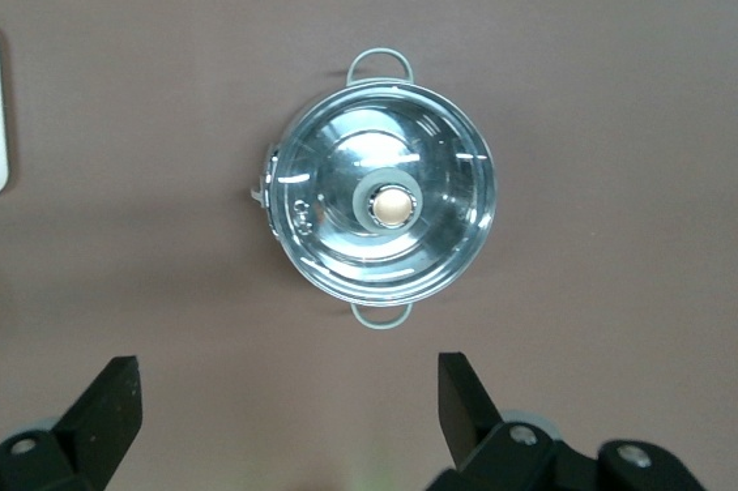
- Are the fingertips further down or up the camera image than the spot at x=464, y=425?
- Up
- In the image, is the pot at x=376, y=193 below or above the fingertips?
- Above
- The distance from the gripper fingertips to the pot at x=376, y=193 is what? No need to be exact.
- Approximately 0.33m
